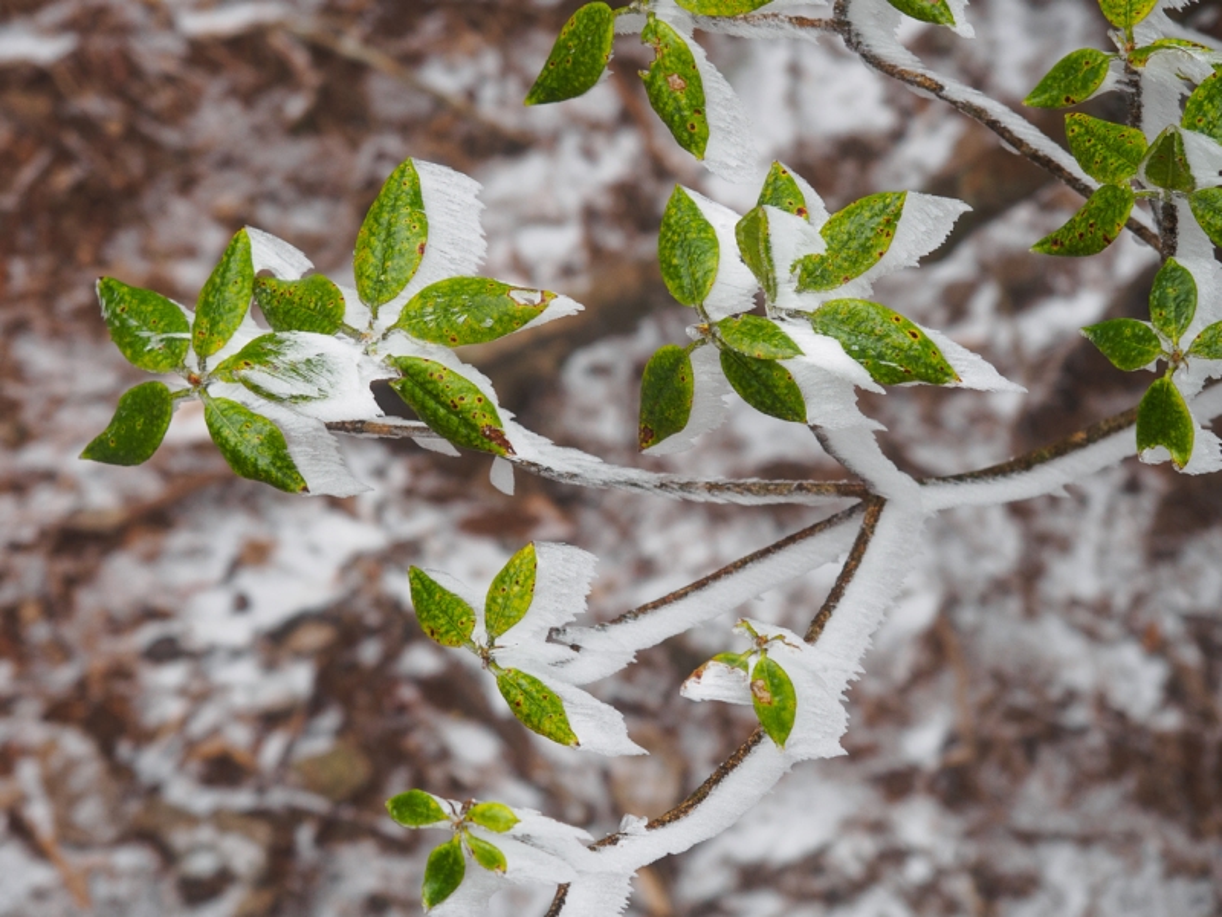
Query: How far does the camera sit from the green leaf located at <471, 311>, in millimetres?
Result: 263 millimetres
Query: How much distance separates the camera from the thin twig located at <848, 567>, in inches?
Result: 12.4 inches
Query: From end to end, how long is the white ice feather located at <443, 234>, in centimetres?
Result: 4.5 centimetres
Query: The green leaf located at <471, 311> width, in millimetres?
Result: 16 millimetres
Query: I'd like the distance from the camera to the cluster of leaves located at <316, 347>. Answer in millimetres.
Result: 263 millimetres
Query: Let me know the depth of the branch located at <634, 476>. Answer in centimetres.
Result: 30.2 centimetres
